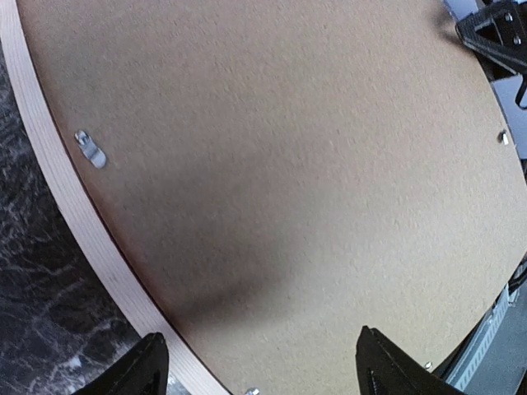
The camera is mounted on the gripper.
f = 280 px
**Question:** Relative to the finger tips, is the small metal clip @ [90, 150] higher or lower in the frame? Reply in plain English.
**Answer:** In the frame, the small metal clip @ [90, 150] appears higher than the finger tips.

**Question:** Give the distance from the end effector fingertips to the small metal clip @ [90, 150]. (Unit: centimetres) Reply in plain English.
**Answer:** Straight-line range from the fingertips to the small metal clip @ [90, 150]: 11.9 centimetres.

